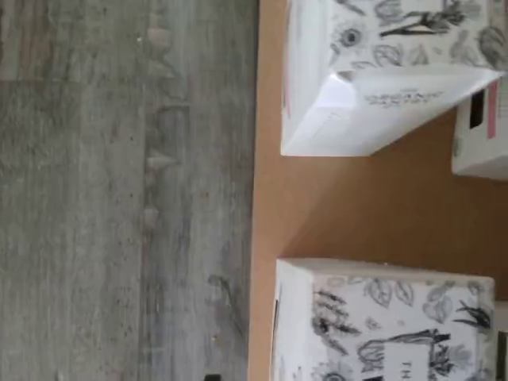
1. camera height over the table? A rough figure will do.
14 inches
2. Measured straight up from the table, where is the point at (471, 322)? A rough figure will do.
7 inches
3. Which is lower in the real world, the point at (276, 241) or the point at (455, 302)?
the point at (276, 241)
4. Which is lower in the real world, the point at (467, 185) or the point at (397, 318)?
the point at (467, 185)
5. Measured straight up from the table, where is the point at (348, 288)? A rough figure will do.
7 inches
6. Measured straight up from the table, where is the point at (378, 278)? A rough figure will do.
7 inches
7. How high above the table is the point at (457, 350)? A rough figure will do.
7 inches
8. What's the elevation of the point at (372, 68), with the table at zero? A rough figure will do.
7 inches
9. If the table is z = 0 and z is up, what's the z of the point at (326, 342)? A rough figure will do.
7 inches
